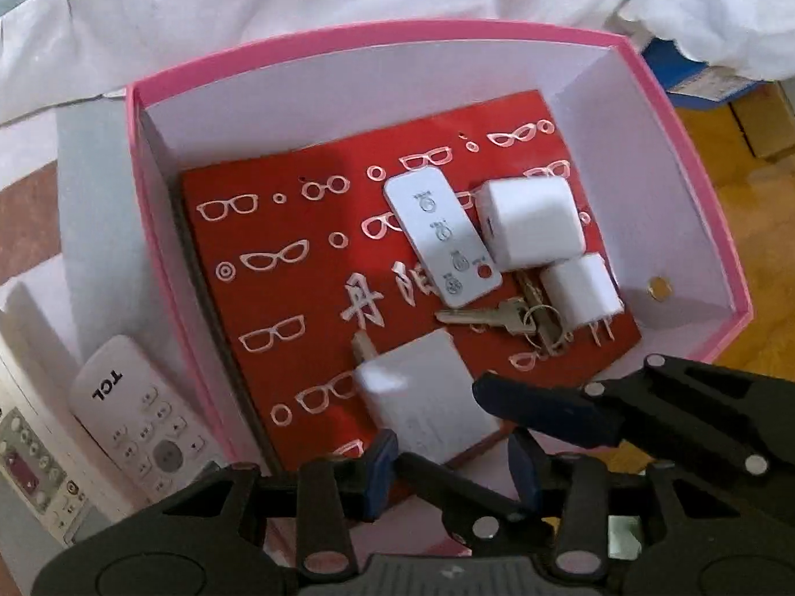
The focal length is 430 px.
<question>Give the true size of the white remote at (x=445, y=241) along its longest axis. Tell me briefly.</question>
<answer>8.2 cm, roughly.</answer>
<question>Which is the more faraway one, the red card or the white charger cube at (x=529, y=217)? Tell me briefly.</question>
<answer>The white charger cube, by depth.</answer>
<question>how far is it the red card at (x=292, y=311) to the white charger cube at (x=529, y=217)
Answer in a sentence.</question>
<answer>The distance is about 14.3 cm.</answer>
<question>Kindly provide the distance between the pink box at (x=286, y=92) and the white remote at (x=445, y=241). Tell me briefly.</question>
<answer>Just about 11.7 cm.</answer>
